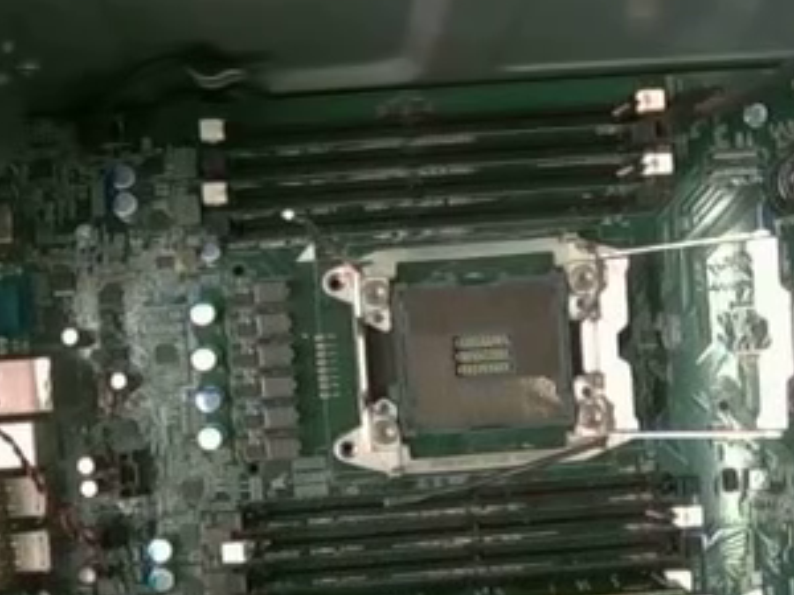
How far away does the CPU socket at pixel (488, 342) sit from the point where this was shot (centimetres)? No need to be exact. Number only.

35

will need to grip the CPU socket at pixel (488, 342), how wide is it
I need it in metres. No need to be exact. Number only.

0.09

